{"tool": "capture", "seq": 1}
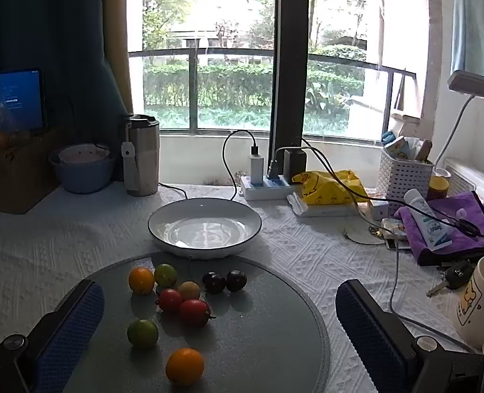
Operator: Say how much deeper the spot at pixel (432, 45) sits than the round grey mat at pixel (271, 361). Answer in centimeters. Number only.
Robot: 139
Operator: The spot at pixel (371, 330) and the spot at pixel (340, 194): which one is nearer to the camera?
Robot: spot at pixel (371, 330)
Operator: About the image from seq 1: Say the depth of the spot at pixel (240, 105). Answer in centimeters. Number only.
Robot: 207
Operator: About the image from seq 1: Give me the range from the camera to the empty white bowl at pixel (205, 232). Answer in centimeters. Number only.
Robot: 47
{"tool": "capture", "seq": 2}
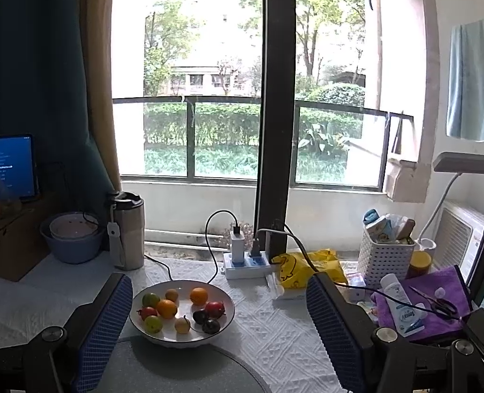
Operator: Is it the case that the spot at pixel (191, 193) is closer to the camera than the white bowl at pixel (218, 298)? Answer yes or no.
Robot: no
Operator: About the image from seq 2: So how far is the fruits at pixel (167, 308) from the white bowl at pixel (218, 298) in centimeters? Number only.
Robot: 10
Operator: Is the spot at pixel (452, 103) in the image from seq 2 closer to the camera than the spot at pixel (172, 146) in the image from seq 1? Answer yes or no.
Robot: yes
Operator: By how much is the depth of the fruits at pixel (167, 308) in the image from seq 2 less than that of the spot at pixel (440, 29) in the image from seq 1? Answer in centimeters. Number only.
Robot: 112
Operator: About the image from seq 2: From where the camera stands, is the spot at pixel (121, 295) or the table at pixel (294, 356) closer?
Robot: spot at pixel (121, 295)
